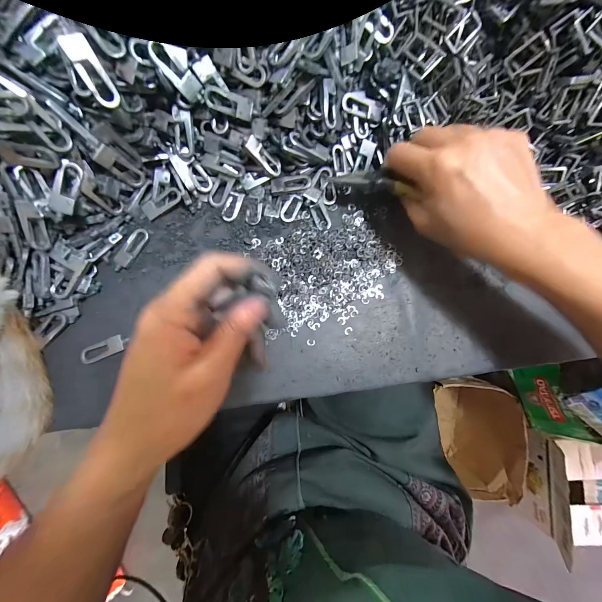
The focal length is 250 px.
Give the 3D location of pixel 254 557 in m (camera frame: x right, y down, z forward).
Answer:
(-0.041, 0.228, 0.226)

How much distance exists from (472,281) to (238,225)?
0.232 meters

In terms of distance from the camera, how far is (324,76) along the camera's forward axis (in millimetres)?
207

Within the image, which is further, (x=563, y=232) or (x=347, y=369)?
(x=347, y=369)

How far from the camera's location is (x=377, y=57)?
225mm

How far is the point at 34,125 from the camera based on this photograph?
18.2 centimetres

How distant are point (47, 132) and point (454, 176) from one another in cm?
28.9

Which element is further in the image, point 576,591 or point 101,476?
point 576,591

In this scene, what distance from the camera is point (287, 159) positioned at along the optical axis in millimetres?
248

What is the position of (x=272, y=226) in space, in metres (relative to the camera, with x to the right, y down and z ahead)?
(-0.028, -0.072, 0.246)

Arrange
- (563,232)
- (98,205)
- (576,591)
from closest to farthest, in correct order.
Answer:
1. (563,232)
2. (98,205)
3. (576,591)

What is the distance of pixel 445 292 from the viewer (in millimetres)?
249

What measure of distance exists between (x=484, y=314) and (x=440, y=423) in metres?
0.958

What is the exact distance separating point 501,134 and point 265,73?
0.180 metres

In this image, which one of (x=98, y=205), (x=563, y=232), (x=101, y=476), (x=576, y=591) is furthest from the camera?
(x=576, y=591)

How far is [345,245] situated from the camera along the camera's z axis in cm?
24.3

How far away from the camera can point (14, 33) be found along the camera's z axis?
0.541 ft

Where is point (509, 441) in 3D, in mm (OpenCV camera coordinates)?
(664, 447, 811)

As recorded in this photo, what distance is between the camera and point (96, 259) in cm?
23.0

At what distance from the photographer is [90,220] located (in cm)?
21.5

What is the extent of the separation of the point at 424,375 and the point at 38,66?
1.251 feet

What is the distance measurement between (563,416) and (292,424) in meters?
0.691
